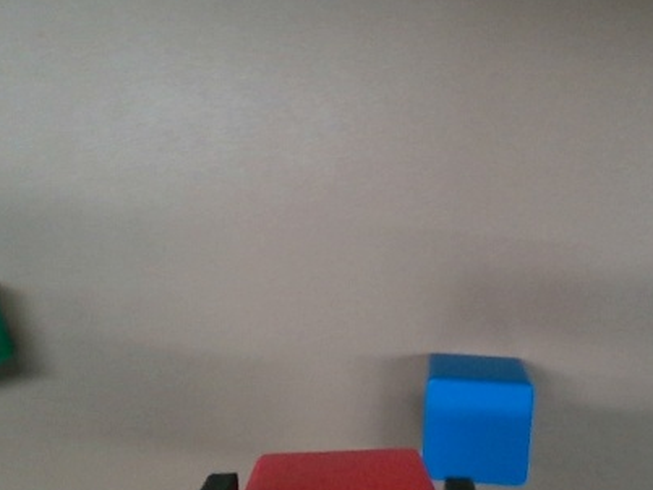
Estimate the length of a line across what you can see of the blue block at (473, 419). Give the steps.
Physical span ≈ 4.8 cm
Opposite edges: (423, 416), (532, 423)
Apparent span = sqrt((532 - 423)^2 + (423 - 416)^2) = 109 px
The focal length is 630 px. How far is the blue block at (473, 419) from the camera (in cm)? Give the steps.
Depth = focal length * physical span / apparent span = 630 * 4.8 / 109 = 27.7 cm
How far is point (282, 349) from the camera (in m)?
0.34
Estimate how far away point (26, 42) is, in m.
0.33
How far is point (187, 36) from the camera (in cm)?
31.9
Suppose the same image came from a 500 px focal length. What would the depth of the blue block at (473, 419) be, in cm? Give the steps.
Depth = focal length * physical span / apparent span = 500 * 4.8 / 109 = 22.0 cm
